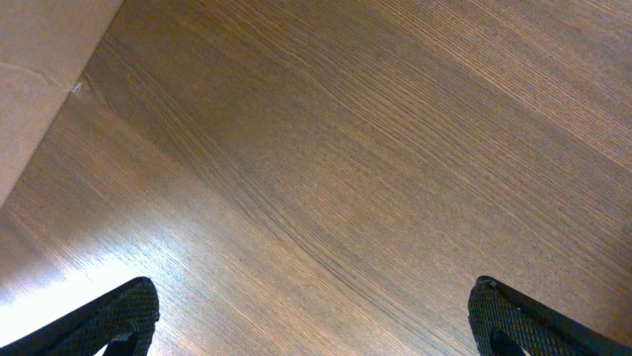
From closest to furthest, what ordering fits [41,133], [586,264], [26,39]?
[586,264] < [26,39] < [41,133]

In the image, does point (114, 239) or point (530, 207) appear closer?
point (530, 207)

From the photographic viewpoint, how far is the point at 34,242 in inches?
17.50

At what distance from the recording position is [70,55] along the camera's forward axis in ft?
1.331

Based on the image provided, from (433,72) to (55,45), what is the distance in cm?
44.8

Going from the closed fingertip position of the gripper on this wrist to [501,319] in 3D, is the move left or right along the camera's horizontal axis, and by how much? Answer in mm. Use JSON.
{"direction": "right", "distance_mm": 47}

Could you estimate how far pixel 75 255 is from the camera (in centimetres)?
43.1

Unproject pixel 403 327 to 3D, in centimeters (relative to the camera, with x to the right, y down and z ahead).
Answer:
(9.6, 16.5, 35.4)

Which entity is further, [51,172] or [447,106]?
[51,172]

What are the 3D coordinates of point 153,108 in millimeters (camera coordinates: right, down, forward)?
(-208, -90, 406)

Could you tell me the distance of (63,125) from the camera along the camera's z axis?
431 mm

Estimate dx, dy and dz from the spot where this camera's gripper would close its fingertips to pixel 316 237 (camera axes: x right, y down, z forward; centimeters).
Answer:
(0.0, 3.4, 27.5)

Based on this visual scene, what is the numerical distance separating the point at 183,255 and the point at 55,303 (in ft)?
0.695

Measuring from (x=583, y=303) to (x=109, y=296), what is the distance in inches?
16.40

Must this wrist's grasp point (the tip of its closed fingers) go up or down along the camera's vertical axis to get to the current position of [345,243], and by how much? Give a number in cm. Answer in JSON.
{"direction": "down", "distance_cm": 4.0}

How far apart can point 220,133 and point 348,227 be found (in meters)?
0.190

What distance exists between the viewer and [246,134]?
38.4cm

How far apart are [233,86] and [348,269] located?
0.836 feet

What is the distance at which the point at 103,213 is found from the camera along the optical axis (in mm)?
422

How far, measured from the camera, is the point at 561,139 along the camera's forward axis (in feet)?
1.069

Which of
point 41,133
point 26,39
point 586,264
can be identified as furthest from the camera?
point 41,133

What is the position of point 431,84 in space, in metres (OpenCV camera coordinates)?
(0.124, -0.103, 0.347)

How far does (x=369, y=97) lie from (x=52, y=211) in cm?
45.1

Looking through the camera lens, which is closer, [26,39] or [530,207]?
[530,207]

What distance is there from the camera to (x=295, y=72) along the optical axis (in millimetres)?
373

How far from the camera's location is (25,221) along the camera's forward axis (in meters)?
0.446

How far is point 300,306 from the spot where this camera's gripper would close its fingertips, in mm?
303
